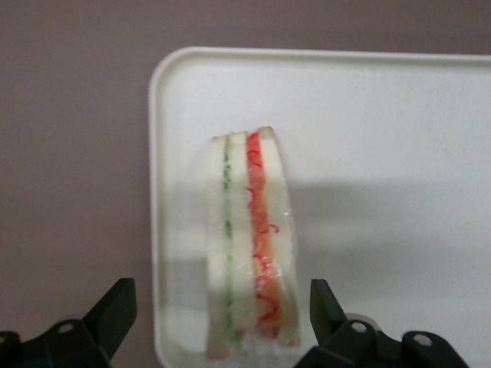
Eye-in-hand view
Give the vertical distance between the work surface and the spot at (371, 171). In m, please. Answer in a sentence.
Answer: Measured up from the work surface, the spot at (371, 171) is at 0.000 m.
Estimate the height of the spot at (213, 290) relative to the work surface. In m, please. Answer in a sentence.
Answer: Measured up from the work surface, the spot at (213, 290) is at 0.088 m.
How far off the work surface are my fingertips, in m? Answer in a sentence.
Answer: To bring its tips level with the work surface, the hand must descend 0.080 m.
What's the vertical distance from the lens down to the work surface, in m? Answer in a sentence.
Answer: The lens's height over the work surface is 0.233 m.
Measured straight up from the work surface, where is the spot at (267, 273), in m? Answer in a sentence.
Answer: Measured up from the work surface, the spot at (267, 273) is at 0.084 m.
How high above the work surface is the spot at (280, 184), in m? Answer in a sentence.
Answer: The spot at (280, 184) is 0.040 m above the work surface.
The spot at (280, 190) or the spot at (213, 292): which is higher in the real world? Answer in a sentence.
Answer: The one that's higher is the spot at (213, 292).
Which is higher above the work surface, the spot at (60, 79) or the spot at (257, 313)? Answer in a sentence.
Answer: Of the spot at (60, 79) and the spot at (257, 313), the spot at (257, 313) is higher.
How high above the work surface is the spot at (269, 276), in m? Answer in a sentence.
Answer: The spot at (269, 276) is 0.085 m above the work surface.
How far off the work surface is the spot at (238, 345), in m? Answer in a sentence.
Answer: The spot at (238, 345) is 0.098 m above the work surface.
